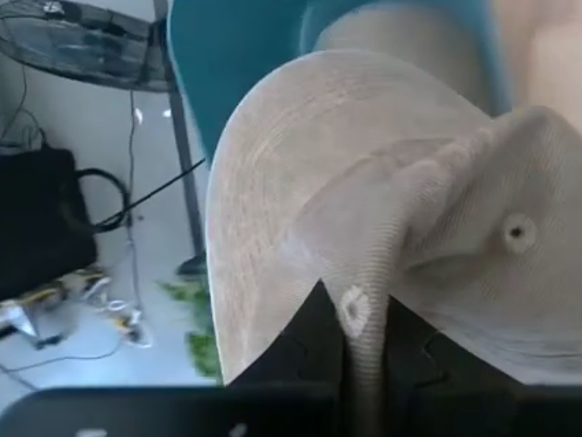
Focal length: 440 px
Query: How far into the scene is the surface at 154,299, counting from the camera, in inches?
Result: 92.7 inches
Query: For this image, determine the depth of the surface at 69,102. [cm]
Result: 218.2 centimeters
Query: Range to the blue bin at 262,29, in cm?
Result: 32.8 centimeters
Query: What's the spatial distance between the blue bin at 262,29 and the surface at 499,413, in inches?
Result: 13.1 inches
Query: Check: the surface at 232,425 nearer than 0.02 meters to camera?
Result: nope
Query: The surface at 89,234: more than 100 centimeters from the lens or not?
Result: yep
